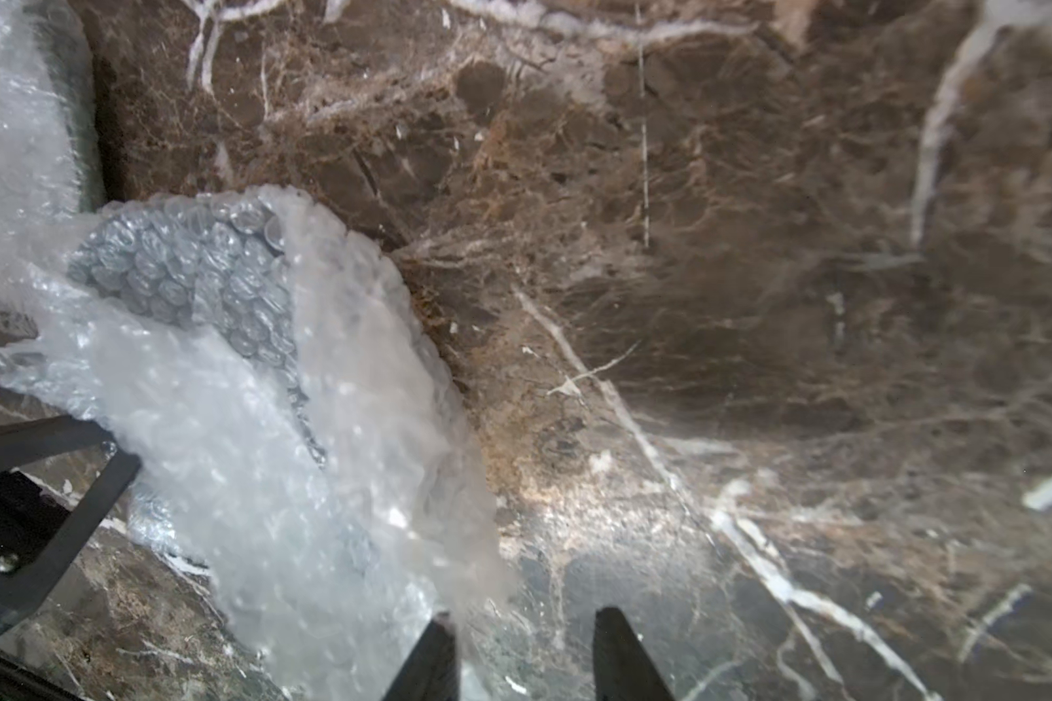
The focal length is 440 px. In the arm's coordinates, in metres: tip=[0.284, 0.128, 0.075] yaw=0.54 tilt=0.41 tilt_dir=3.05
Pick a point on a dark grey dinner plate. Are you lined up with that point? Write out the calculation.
Dark grey dinner plate: at (190, 281)
Going straight down, the gripper lands at: (589, 498)
Offset right in the image ≈ -0.120 m
Offset up in the image ≈ 0.070 m
Image right, in the arm's axes = (cos(yaw), sin(yaw)) = (cos(0.54), sin(0.54)) = (0.858, 0.514)
Image up, in the arm's axes = (-sin(yaw), cos(yaw)) = (-0.514, 0.858)
Move = offset right × image right + offset up × image up = -0.120 × (0.858, 0.514) + 0.070 × (-0.514, 0.858) = (-0.139, -0.002) m
New position = tip + move = (0.284, 0.128) + (-0.139, -0.002) = (0.145, 0.126) m
Length of the move = √((-0.139)² + (-0.002)²) = 0.139 m
Lined up (within 0.02 m)? 0.139 ≥ 0.02, so no
